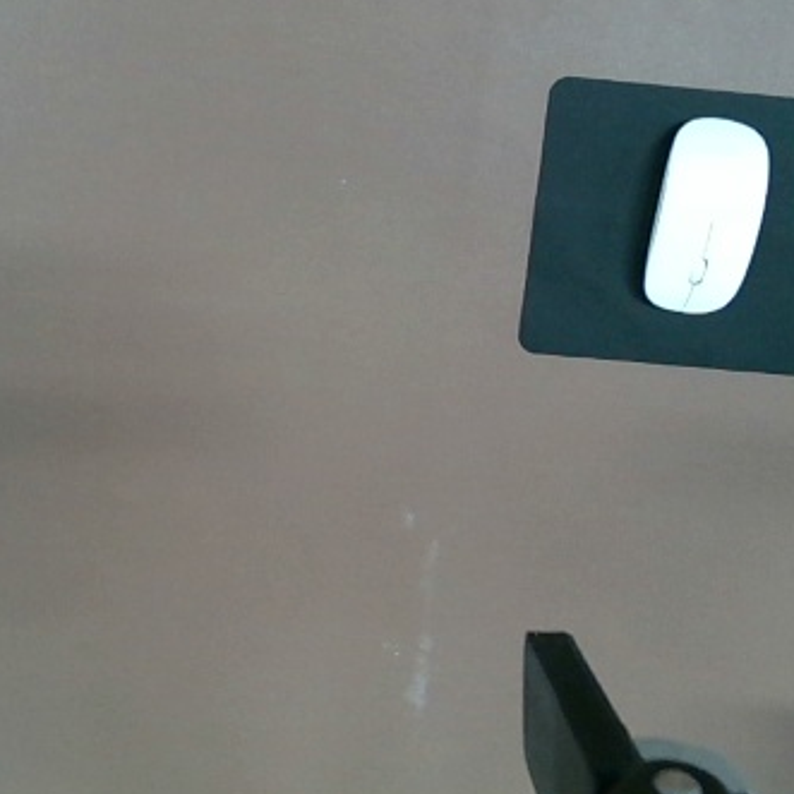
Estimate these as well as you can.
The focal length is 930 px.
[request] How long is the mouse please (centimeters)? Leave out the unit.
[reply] 11.1
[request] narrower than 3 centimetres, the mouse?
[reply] nope
